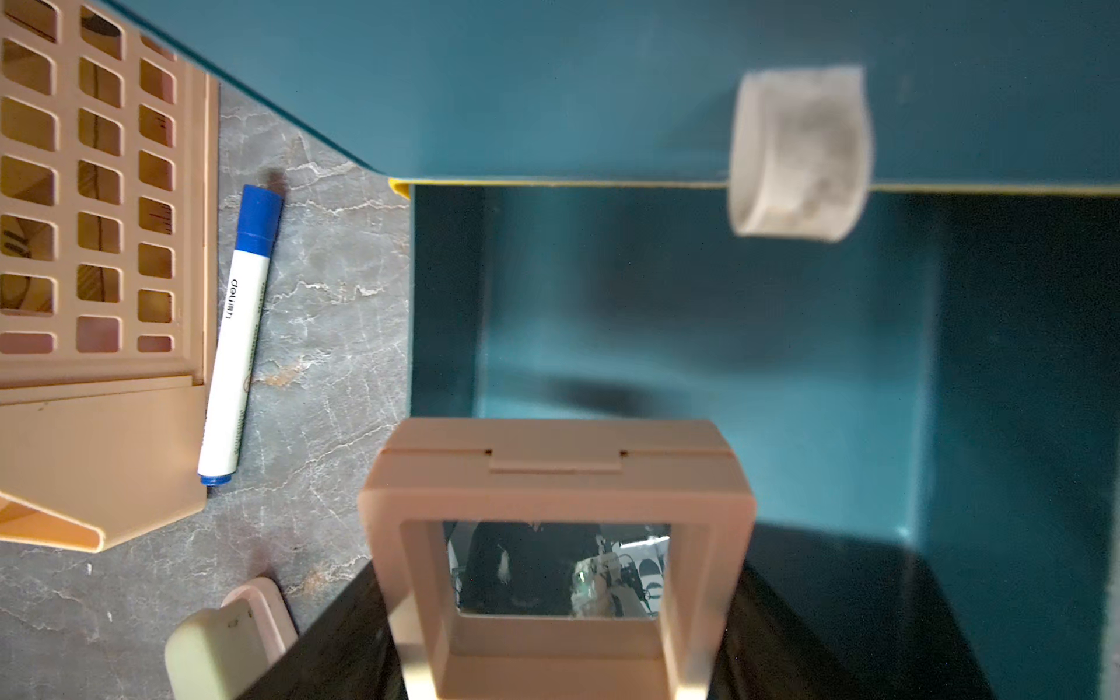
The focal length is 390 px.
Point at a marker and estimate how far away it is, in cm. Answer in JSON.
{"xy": [233, 338], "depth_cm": 19.9}
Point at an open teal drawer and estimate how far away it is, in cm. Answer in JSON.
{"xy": [850, 392], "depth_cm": 15.2}
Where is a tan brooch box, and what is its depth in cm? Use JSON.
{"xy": [558, 484], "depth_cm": 6.6}
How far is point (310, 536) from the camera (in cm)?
20.4
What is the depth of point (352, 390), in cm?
20.1
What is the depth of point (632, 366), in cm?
17.0
